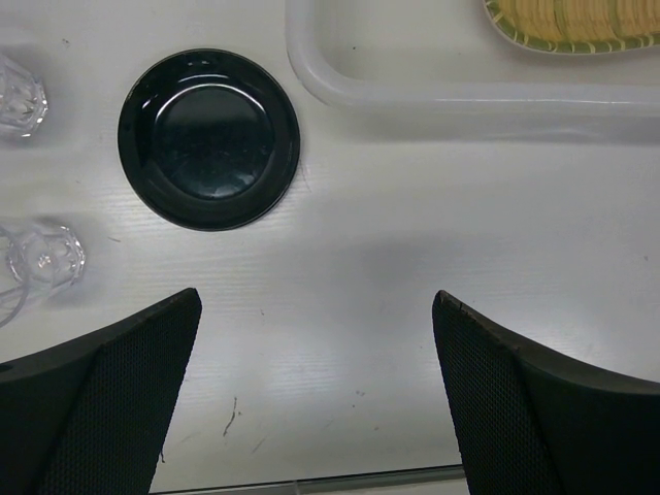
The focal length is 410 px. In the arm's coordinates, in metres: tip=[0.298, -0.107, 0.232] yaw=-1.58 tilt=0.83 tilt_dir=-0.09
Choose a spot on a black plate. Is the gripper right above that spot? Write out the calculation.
Black plate: pixel (211, 139)
Where the gripper would land: (304, 255)
Error right in the image ≈ -0.080 m
Error up in the image ≈ 0.100 m
Image right, in the arm's axes = (cos(yaw), sin(yaw)) = (cos(-1.58), sin(-1.58)) = (-0.009, -1.000)
Image up, in the arm's axes = (-sin(yaw), cos(yaw)) = (1.000, -0.009)
Move = error right × image right + error up × image up = -0.080 × (-0.009, -1.000) + 0.100 × (1.000, -0.009) = (0.101, 0.079) m
Goal = tip + move = (0.298, -0.107) + (0.101, 0.079) = (0.399, -0.028) m
Length of the move = √(0.101² + 0.079²) = 0.128 m
Lined up (within 0.02 m)? 0.128 ≥ 0.02, so no
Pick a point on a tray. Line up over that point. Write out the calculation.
Tray: pixel (578, 26)
Where the gripper would land: (304, 255)
Error right in the image ≈ 0.232 m
Error up in the image ≈ 0.198 m
Image right, in the arm's axes = (cos(yaw), sin(yaw)) = (cos(-1.58), sin(-1.58)) = (-0.009, -1.000)
Image up, in the arm's axes = (-sin(yaw), cos(yaw)) = (1.000, -0.009)
Move = error right × image right + error up × image up = 0.232 × (-0.009, -1.000) + 0.198 × (1.000, -0.009) = (0.196, -0.234) m
Goal = tip + move = (0.298, -0.107) + (0.196, -0.234) = (0.494, -0.341) m
Length of the move = √(0.196² + (-0.234)²) = 0.305 m
Lined up already (within 0.02 m)? 0.305 ≥ 0.02, so no
